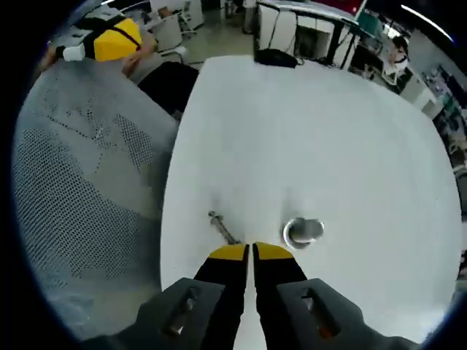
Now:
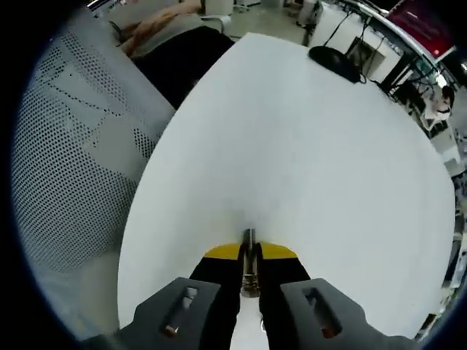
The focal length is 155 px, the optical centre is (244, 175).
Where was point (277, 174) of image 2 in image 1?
[254, 146]
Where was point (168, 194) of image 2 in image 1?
[190, 177]
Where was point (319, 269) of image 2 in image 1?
[308, 196]
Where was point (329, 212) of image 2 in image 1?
[297, 158]
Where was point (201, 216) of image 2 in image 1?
[215, 182]
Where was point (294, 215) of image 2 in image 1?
[273, 165]
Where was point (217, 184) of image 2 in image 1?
[220, 161]
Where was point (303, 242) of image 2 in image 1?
[286, 180]
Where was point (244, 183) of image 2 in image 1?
[236, 156]
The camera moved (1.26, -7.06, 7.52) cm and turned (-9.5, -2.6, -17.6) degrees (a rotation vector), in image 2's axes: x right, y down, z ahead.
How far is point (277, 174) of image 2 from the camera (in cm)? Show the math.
In image 1: (254, 146)
Lens distortion: small
Corrected for the turn = (254, 146) rotated by (9.5, 2.6, 17.6) degrees = (274, 124)
Disparity in y = 124 − 174 = -50 px
Pixels from centre = 124 − 175 = -51 px
Depth = (focal length × move down − pixels from centre × move ahead) ÷ disparity = (155 × (-7.06) − (-51) × 7.52) ÷ (-50) = (-1094.3 − (-383.52)) ÷ (-50) = -710.78 ÷ (-50) = 14.2 cm
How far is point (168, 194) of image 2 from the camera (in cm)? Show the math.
In image 1: (190, 177)
Lens distortion: too large to triangulate
Depth ≈ 13.4 cm
